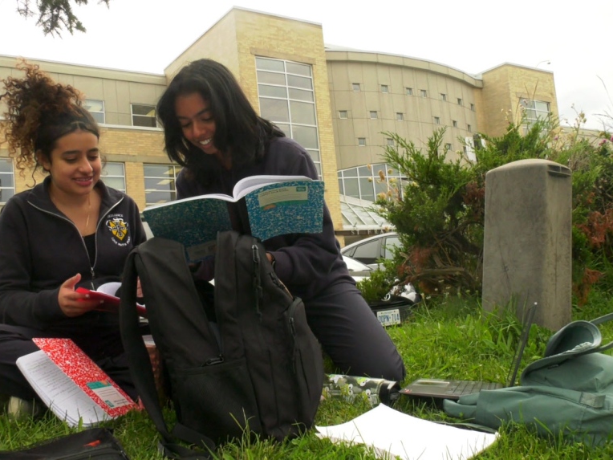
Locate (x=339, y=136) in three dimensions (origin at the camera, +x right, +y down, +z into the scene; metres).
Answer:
(1.95, -5.48, 36.51)

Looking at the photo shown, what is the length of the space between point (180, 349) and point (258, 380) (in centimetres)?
30

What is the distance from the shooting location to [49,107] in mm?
3148

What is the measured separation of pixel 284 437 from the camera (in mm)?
2198

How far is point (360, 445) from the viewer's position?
207 cm

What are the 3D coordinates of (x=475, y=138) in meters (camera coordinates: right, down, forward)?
(1.64, -0.89, 6.07)

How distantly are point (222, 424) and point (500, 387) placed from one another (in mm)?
1358

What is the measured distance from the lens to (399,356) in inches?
131

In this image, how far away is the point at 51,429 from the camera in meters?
2.44

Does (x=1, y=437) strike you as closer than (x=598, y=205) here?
Yes

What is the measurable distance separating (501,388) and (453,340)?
5.01 feet

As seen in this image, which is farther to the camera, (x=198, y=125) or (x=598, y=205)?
(x=598, y=205)

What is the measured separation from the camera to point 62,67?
26140mm

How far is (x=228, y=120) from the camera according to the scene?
3.03 metres

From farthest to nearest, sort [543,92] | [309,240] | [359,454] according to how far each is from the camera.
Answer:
[543,92]
[309,240]
[359,454]

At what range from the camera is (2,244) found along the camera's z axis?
2.99 metres

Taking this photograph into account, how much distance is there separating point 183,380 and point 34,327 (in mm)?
1180

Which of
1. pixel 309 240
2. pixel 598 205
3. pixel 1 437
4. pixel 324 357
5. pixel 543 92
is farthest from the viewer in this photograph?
pixel 543 92

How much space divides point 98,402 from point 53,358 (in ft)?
0.90

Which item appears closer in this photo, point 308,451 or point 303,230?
point 308,451

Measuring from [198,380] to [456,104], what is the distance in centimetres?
4185

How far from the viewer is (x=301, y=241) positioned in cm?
286

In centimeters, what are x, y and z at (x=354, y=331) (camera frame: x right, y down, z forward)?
(25, 54, 329)
